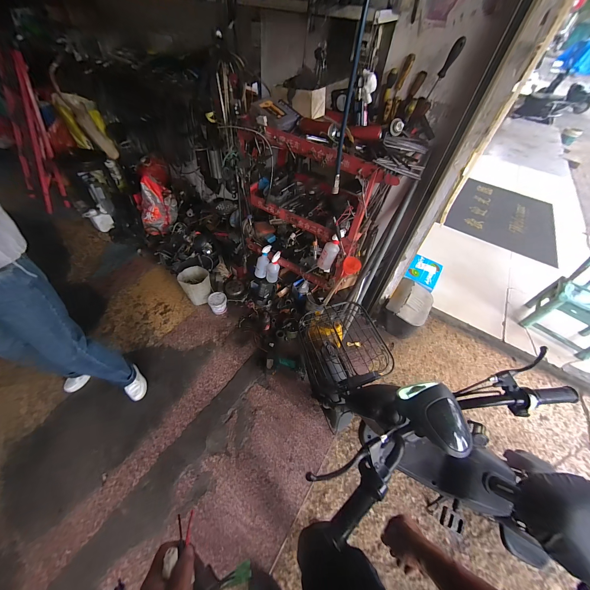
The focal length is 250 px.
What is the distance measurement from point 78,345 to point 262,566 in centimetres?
110.1

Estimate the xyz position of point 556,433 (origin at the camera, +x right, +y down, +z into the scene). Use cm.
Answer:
(137.8, 72.9, 130.6)

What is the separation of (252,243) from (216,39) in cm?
88.0

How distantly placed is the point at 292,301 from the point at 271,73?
1.21 meters

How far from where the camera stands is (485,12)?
0.75 metres

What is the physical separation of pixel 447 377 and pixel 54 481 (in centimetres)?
198.0

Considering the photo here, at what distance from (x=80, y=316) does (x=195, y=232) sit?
0.91 metres

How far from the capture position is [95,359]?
1025 millimetres

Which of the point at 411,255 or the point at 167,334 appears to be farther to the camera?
the point at 167,334

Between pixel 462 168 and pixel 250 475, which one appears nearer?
pixel 462 168

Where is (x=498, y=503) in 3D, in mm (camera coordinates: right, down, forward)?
(719, 735, 876)

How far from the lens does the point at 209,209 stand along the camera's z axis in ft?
6.39

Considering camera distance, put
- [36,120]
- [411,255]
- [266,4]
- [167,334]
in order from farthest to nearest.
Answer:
1. [36,120]
2. [167,334]
3. [411,255]
4. [266,4]

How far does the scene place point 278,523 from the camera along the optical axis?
1.03m

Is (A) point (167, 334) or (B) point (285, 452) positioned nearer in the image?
(B) point (285, 452)

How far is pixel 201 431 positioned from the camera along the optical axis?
3.952ft

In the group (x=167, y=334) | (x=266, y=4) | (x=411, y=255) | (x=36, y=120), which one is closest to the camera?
(x=266, y=4)

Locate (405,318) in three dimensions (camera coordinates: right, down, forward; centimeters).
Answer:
(66.2, 13.9, 148.4)

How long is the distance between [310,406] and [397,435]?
856 millimetres

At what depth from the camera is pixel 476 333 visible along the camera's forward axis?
5.306 ft

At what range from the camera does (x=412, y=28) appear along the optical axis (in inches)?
33.80

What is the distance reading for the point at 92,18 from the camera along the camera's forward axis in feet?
4.58

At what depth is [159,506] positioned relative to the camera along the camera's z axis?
1.03 m
